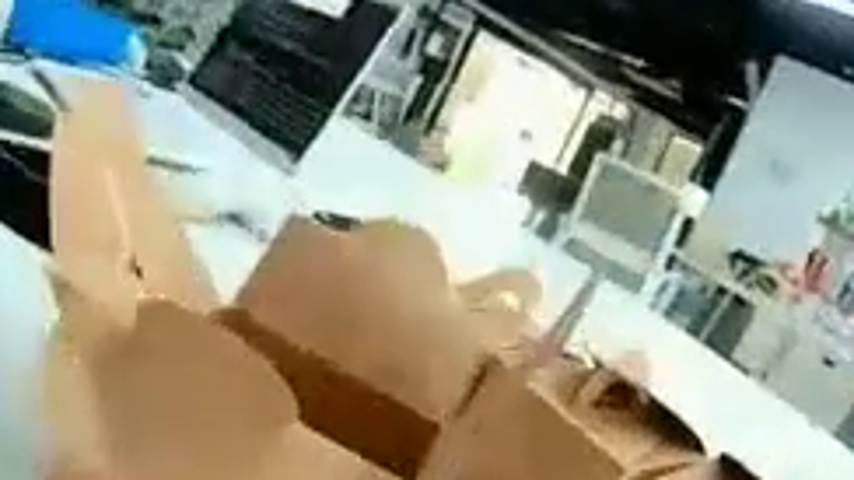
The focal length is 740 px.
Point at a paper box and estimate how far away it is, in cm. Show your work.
Pixel: (379, 341)
Edges: (262, 260), (478, 383)
Size in the image = sqrt((478 - 262)^2 + (383 - 260)^2) = 249 px
True size ≈ 9.6 cm
Distance from the camera = focal length * true size / size in the image = 740 * 9.6 / 249 = 28.5 cm
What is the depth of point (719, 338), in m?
3.981
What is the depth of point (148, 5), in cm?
554.6
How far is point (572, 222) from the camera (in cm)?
300.5
